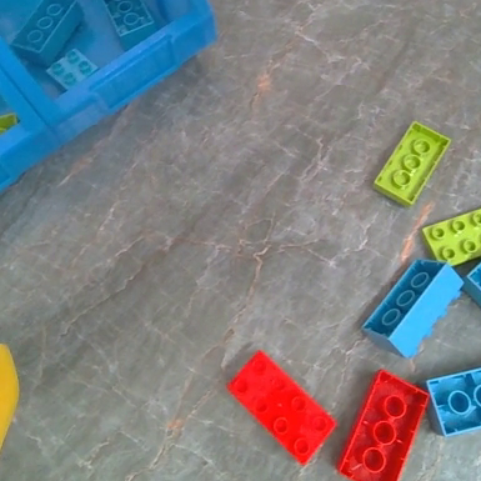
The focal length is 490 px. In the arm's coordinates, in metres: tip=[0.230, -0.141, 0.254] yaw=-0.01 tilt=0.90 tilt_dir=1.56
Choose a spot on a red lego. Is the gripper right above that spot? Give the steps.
Red lego: at (266, 391)
Going straight down, the gripper lands at: (265, 405)
Offset right in the picture ≈ 0.001 m
Offset up in the picture ≈ 0.007 m
Picture right, in the arm's axes = (cos(yaw), sin(yaw)) = (cos(-0.01), sin(-0.01)) = (1.000, -0.010)
Picture up, in the arm's axes = (-sin(yaw), cos(yaw)) = (0.010, 1.000)
Move = offset right × picture right + offset up × picture up = 0.001 × (1.000, -0.010) + 0.007 × (0.010, 1.000) = (0.001, 0.007) m
Goal = tip + move = (0.230, -0.141) + (0.001, 0.007) = (0.231, -0.134) m
Length of the move = √(0.001² + 0.007²) = 0.007 m
Lined up (within 0.02 m)? 0.007 < 0.02, so yes
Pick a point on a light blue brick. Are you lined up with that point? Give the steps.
Light blue brick: at (420, 297)
Going straight down, the gripper lands at: (265, 405)
Offset right in the picture ≈ 0.097 m
Offset up in the picture ≈ 0.059 m
Picture right, in the arm's axes = (cos(yaw), sin(yaw)) = (cos(-0.01), sin(-0.01)) = (1.000, -0.010)
Picture up, in the arm's axes = (-sin(yaw), cos(yaw)) = (0.010, 1.000)
Move = offset right × picture right + offset up × picture up = 0.097 × (1.000, -0.010) + 0.059 × (0.010, 1.000) = (0.098, 0.058) m
Goal = tip + move = (0.230, -0.141) + (0.098, 0.058) = (0.328, -0.083) m
Length of the move = √(0.098² + 0.058²) = 0.114 m
Lined up (within 0.02 m)? 0.114 ≥ 0.02, so no
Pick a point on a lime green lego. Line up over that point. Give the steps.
Lime green lego: at (402, 178)
Going straight down, the gripper lands at: (265, 405)
Offset right in the picture ≈ 0.105 m
Offset up in the picture ≈ 0.155 m
Picture right, in the arm's axes = (cos(yaw), sin(yaw)) = (cos(-0.01), sin(-0.01)) = (1.000, -0.010)
Picture up, in the arm's axes = (-sin(yaw), cos(yaw)) = (0.010, 1.000)
Move = offset right × picture right + offset up × picture up = 0.105 × (1.000, -0.010) + 0.155 × (0.010, 1.000) = (0.107, 0.154) m
Goal = tip + move = (0.230, -0.141) + (0.107, 0.154) = (0.337, 0.013) m
Length of the move = √(0.107² + 0.154²) = 0.188 m
Lined up to begin with (within 0.02 m)? 0.188 ≥ 0.02, so no
